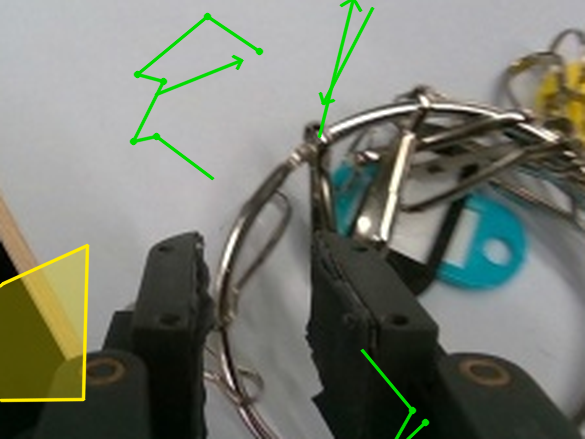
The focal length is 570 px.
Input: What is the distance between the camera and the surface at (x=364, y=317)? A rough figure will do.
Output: It's 8 centimetres away.
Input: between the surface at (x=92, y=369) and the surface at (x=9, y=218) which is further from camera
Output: The surface at (x=9, y=218), it's more distant.
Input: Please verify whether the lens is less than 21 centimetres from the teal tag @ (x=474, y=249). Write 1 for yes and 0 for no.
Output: 1
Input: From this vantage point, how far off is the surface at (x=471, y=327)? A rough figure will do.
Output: Depth: 14 centimetres.
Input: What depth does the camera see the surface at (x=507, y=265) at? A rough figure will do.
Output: It's 14 centimetres away.
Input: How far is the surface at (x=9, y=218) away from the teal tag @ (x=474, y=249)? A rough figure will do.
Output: Close to 12 centimetres.
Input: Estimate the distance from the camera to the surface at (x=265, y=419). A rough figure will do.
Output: Depth: 13 centimetres.
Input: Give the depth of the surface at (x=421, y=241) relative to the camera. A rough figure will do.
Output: Approximately 14 centimetres.
